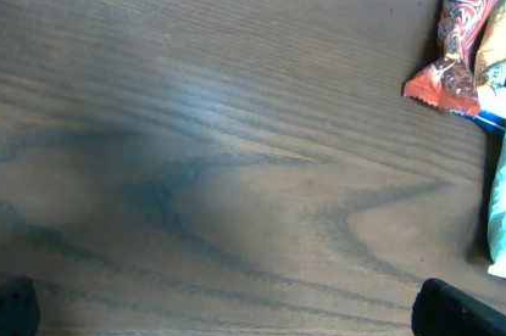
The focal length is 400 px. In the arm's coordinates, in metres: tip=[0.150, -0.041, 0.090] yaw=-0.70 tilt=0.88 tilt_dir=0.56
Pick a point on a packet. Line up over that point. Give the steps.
Packet: at (441, 85)
Going straight down, the gripper lands at: (143, 306)
Error right in the picture: about 0.199 m
Error up in the picture: about 0.152 m
Picture right, in the arm's axes = (cos(yaw), sin(yaw)) = (cos(-0.70), sin(-0.70)) = (0.765, -0.644)
Picture up, in the arm's axes = (-sin(yaw), cos(yaw)) = (0.644, 0.765)
Move = error right * picture right + error up * picture up = 0.199 * (0.765, -0.644) + 0.152 * (0.644, 0.765) = (0.250, -0.012) m
Target = tip + move = (0.150, -0.041) + (0.250, -0.012) = (0.400, -0.053) m
Distance to move = sqrt(0.250^2 + (-0.012)^2) = 0.250 m
Lined up before moving (within 0.02 m)? 0.250 >= 0.02, so no
